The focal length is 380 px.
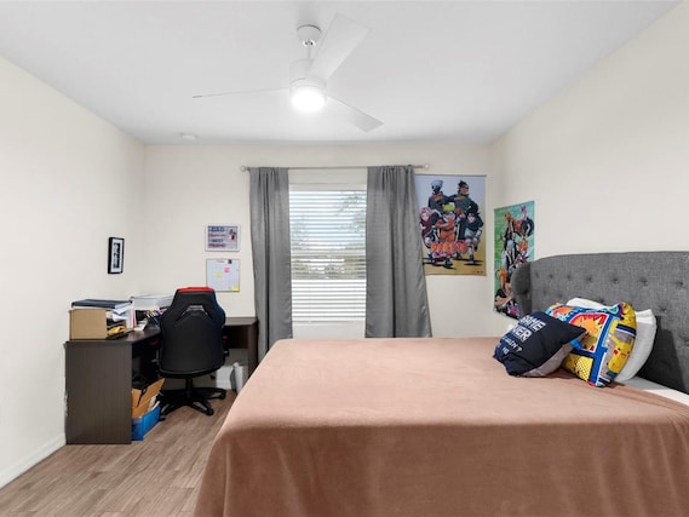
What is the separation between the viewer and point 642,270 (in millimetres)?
1907

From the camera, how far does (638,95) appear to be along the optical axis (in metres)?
2.00

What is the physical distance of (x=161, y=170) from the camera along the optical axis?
3.85 m

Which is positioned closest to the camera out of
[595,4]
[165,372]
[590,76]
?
[595,4]

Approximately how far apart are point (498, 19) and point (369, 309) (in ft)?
8.60

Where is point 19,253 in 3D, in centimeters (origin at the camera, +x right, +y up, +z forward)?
(-202, 3, 232)

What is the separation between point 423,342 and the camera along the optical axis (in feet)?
8.69

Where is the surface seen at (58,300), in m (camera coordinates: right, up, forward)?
(-2.03, -0.30, 2.65)

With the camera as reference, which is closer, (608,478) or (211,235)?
(608,478)

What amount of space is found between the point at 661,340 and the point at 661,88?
1.21 m

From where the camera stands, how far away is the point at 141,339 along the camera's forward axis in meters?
2.82

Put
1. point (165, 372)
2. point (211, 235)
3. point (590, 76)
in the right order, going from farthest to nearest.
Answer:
point (211, 235)
point (165, 372)
point (590, 76)

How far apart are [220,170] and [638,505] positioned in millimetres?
3839

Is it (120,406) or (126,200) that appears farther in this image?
(126,200)

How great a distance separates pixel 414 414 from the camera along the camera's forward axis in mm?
1419

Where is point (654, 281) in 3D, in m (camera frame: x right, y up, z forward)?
(1.48, -0.11, 1.84)

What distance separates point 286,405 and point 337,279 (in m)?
2.45

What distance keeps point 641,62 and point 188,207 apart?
3674 millimetres

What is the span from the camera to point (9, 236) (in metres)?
2.25

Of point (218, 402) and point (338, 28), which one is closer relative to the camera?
point (338, 28)

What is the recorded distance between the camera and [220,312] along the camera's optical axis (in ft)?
10.4

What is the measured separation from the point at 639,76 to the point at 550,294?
1.37 metres

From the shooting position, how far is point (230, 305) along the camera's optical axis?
3855 millimetres
